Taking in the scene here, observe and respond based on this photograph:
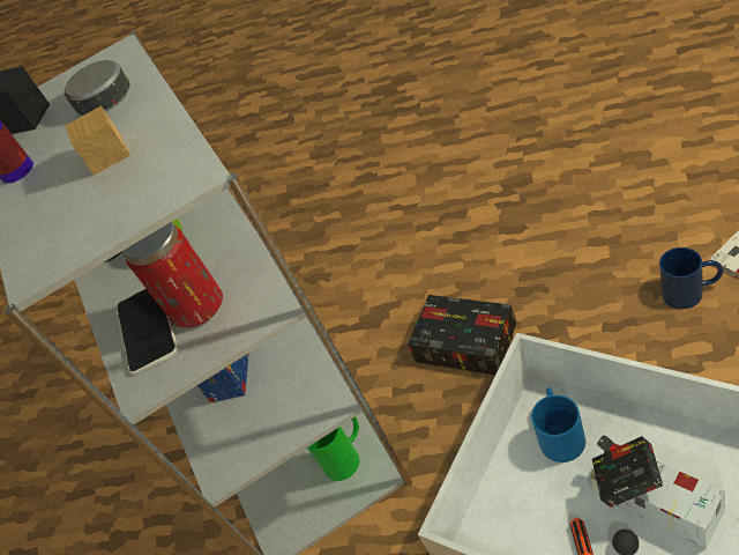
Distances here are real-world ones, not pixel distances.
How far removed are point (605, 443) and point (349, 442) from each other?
449mm

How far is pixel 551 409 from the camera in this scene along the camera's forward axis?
4.655ft

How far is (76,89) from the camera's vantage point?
1.119m

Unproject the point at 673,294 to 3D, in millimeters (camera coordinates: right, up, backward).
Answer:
(556, -31, -1507)

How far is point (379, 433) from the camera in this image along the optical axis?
4.390 feet

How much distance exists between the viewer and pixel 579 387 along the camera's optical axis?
148.7cm

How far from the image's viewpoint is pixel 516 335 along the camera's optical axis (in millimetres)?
1458

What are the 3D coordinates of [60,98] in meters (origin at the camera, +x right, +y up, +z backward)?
(-0.447, 0.258, -1.192)

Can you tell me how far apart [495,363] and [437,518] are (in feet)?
1.142

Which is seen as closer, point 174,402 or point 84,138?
point 84,138

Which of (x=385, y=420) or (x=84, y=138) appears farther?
(x=385, y=420)

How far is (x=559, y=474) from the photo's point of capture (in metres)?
1.391

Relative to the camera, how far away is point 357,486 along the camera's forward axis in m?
1.487

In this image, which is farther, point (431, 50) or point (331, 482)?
point (431, 50)

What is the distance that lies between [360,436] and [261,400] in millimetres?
270

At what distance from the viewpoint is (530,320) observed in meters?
1.619

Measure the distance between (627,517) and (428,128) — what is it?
3.710ft
